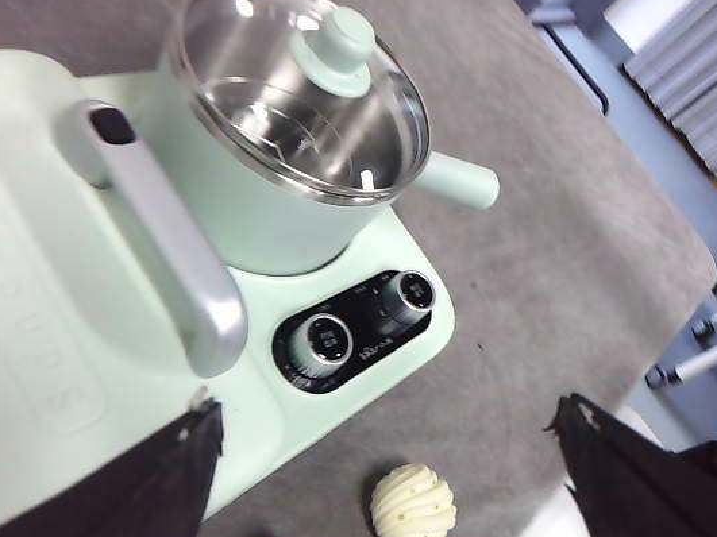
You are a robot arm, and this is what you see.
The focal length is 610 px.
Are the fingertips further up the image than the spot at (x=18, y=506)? Yes.
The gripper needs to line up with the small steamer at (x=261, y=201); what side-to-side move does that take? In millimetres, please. That's 69 millimetres left.
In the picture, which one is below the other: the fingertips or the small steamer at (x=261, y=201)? In the picture, the fingertips are below the small steamer at (x=261, y=201).
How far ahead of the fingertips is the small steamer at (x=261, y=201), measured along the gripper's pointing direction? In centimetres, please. 20.3 centimetres.
